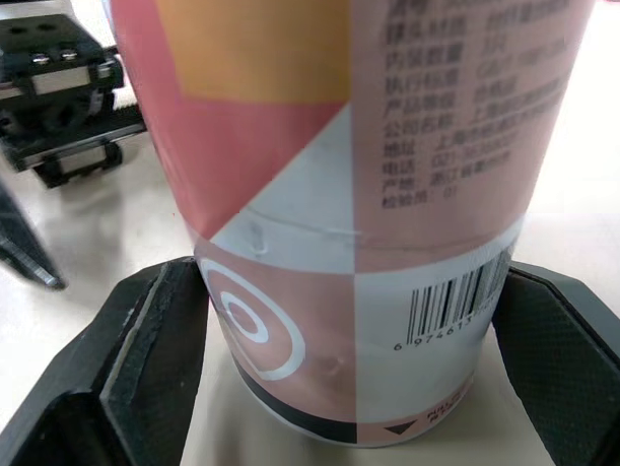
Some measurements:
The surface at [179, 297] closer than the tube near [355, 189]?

No

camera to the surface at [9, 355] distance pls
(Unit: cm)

Approx. 11.3 centimetres

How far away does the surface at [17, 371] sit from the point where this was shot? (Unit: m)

Approx. 0.109 metres

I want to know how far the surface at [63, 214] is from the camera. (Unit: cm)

Approx. 17.4 centimetres

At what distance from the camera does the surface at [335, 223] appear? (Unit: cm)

Approx. 5.2 centimetres

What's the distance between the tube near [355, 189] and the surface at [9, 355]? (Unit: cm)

Approx. 12.1 centimetres

